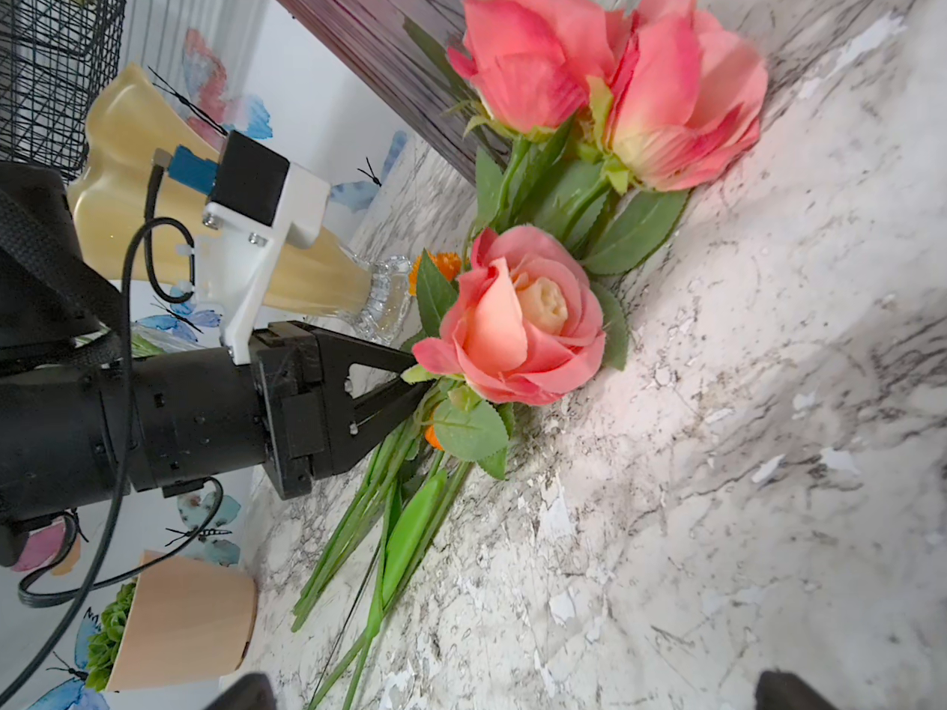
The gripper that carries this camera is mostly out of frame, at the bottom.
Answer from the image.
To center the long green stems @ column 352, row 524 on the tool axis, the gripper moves 12 centimeters to the left and 15 centimeters down.
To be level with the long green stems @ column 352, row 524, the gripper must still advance 25 centimeters.
